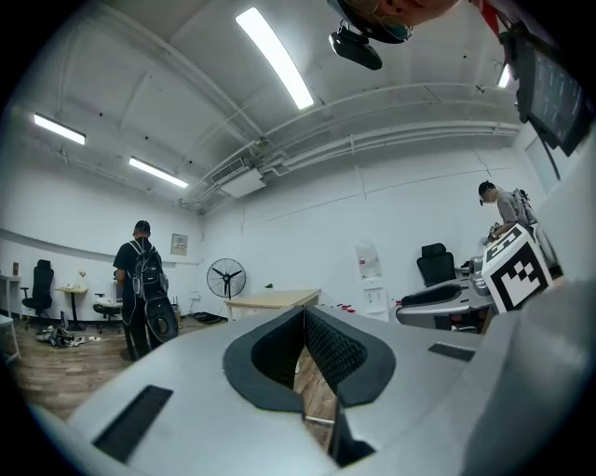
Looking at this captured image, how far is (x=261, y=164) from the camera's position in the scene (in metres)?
2.290

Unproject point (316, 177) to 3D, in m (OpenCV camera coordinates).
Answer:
(0.250, -1.117, 2.438)

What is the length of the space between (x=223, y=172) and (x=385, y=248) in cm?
295.4

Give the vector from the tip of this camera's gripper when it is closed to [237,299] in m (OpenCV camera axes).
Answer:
(-0.844, 0.753, 1.524)

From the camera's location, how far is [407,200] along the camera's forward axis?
173.7 cm

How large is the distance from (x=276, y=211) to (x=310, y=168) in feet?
3.492

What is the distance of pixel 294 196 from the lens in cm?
254.5

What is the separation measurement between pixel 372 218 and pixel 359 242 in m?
0.455

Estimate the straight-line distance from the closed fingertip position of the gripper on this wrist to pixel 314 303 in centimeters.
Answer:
213.4

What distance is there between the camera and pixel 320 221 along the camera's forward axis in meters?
2.236

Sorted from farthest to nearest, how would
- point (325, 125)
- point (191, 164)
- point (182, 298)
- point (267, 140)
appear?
point (182, 298) → point (191, 164) → point (325, 125) → point (267, 140)

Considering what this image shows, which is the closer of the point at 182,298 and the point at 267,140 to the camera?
the point at 267,140

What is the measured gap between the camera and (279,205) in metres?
2.641

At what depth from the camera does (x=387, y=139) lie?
1577 mm

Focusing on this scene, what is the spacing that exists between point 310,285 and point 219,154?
298.2 centimetres

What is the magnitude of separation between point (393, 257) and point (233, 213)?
339.2 cm

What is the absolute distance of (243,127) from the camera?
1.916 m

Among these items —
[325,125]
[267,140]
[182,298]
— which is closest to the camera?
[267,140]

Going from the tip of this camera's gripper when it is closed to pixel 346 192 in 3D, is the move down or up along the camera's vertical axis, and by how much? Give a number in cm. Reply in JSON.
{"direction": "up", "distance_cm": 78.2}

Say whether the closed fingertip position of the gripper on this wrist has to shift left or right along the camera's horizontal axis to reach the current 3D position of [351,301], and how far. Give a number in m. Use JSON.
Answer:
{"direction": "right", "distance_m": 0.688}

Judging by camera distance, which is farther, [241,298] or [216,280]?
[216,280]

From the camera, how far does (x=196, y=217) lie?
3.509 meters

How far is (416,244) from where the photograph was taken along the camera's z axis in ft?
5.229

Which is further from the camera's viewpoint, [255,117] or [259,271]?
[259,271]

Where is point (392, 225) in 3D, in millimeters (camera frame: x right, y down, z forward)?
(1270, -176, 1779)

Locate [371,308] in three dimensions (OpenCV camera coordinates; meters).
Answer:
(0.823, 0.849, 1.484)

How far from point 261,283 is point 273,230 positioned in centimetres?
102.7
